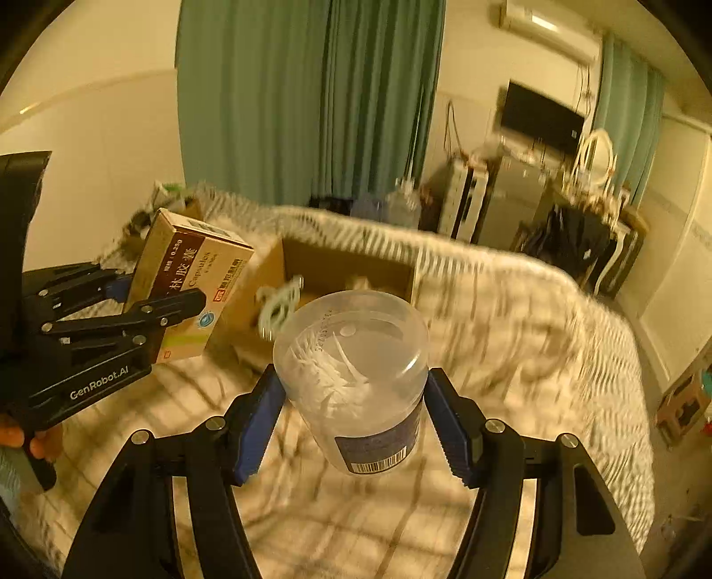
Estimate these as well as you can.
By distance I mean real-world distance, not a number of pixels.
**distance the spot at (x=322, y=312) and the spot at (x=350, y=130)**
It comes to 241.8 centimeters.

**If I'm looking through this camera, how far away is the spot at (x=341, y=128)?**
206.0 centimeters, roughly.

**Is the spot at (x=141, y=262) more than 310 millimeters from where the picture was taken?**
Nope.

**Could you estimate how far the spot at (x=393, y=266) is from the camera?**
It's roughly 41.2 centimeters from the lens.

